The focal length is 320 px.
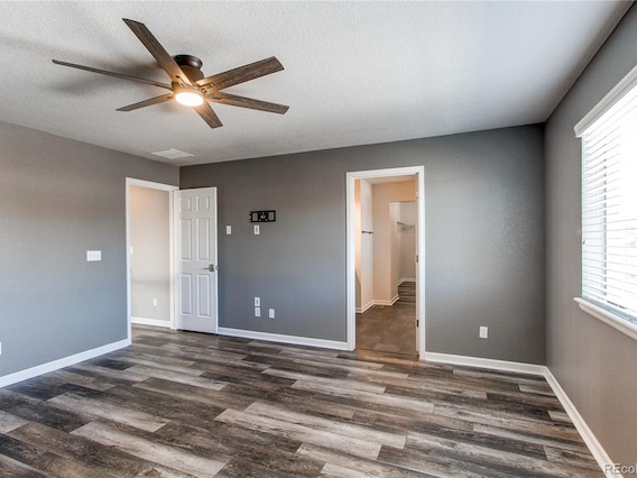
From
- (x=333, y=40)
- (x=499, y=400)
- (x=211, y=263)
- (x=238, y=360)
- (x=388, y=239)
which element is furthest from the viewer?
(x=388, y=239)

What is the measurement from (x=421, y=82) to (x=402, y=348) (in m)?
3.00

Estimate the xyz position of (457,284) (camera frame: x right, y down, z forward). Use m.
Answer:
(1.50, 0.49, 3.53)

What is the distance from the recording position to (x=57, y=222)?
138 inches

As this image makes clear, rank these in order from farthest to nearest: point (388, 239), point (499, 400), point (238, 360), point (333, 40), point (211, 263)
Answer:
point (388, 239)
point (211, 263)
point (238, 360)
point (499, 400)
point (333, 40)

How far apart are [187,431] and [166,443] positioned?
16 cm

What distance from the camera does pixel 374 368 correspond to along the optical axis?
3.43 m

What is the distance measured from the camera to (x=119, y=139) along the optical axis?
12.0 ft

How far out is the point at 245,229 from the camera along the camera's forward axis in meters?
4.62

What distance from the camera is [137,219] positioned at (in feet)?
17.6

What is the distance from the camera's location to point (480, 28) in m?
1.78

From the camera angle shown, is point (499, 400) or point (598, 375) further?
point (499, 400)

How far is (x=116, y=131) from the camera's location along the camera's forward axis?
3.40m

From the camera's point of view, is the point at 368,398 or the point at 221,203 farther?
the point at 221,203

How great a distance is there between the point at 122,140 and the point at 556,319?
476 cm

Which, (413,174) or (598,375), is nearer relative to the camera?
(598,375)

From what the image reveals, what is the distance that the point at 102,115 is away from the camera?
2.96 m

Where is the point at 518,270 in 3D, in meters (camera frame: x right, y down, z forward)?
(2.03, 0.32, 3.31)

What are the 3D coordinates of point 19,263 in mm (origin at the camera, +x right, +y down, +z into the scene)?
(-2951, 238, 3196)

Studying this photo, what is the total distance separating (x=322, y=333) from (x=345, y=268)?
901mm

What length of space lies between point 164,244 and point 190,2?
13.7 ft

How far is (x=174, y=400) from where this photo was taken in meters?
2.79

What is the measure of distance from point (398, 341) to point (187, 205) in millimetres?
3623
